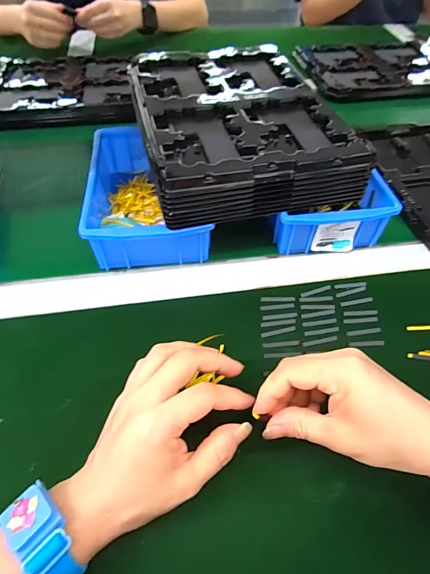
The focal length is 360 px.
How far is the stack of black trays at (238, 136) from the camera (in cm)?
43.0
